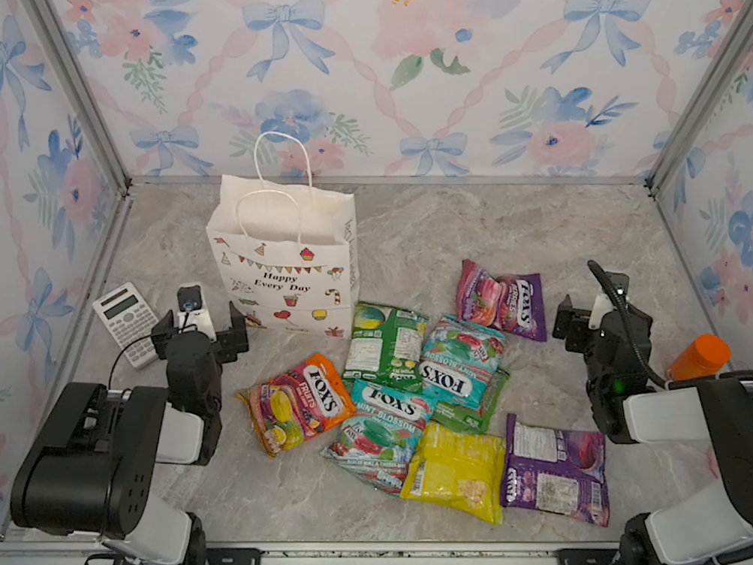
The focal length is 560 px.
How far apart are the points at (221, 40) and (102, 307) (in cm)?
53.1
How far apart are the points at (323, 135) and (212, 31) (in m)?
0.30
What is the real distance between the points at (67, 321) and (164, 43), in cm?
55.2
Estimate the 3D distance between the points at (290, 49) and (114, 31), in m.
0.31
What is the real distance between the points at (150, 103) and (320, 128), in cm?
34.2
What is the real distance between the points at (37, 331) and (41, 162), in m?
0.29
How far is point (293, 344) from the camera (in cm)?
98.1
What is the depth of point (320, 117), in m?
1.15
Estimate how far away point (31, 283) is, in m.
0.94
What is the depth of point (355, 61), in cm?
105.6
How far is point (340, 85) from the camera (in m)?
1.09
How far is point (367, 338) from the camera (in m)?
0.95
